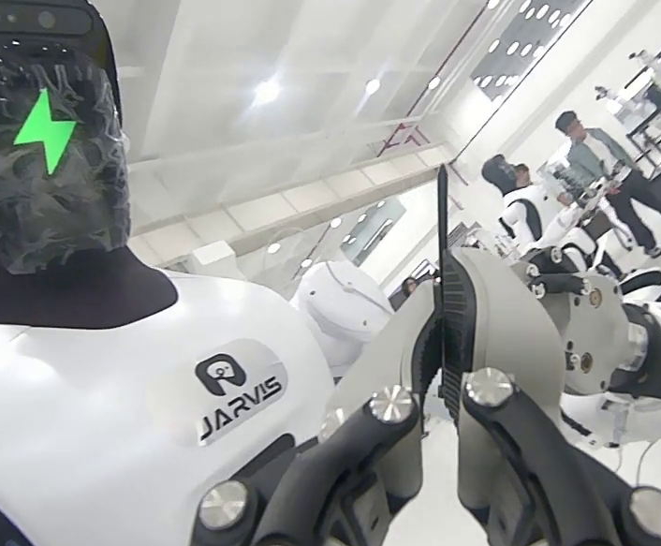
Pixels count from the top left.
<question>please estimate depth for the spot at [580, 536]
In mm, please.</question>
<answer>57 millimeters</answer>
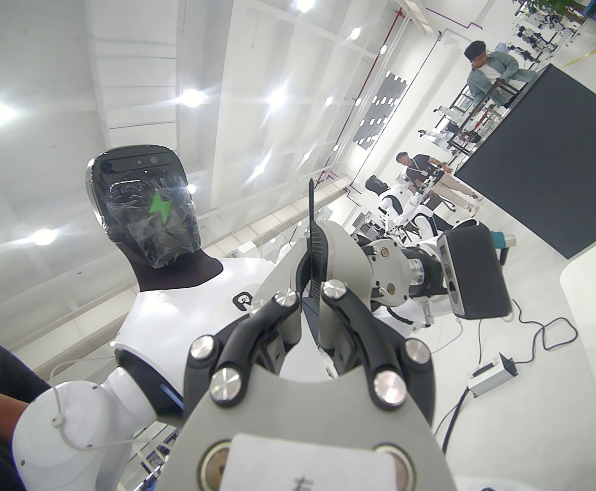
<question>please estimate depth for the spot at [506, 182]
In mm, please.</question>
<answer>1299 millimeters</answer>
